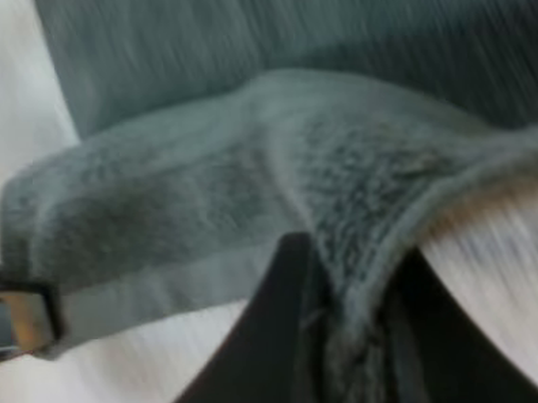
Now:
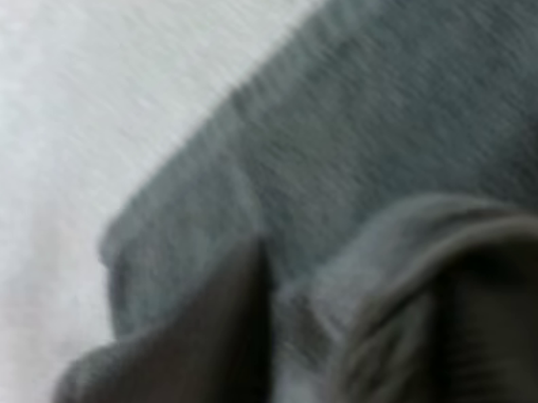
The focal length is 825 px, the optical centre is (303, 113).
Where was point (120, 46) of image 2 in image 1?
out of view
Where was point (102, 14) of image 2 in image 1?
out of view
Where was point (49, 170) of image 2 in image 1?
out of view
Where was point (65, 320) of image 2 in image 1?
out of view
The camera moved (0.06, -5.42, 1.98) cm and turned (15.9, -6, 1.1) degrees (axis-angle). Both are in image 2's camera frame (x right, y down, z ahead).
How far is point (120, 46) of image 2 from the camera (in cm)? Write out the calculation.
In image 1: out of view, so can't triangulate
Depth ~ 34.3 cm
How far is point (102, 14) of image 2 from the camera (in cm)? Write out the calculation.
In image 1: out of view, so can't triangulate
Depth ~ 35.4 cm
